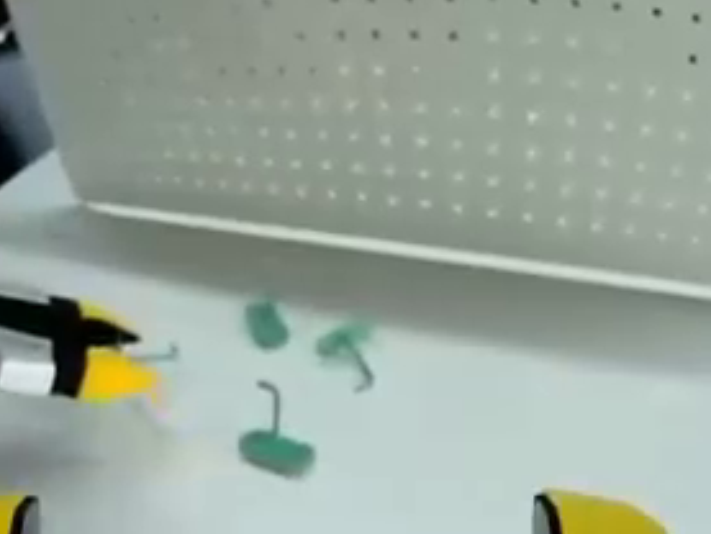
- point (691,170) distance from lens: 31.1 cm
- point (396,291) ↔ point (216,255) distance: 16.3 cm
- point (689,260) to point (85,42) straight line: 52.7 cm
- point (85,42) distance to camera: 41.0 cm
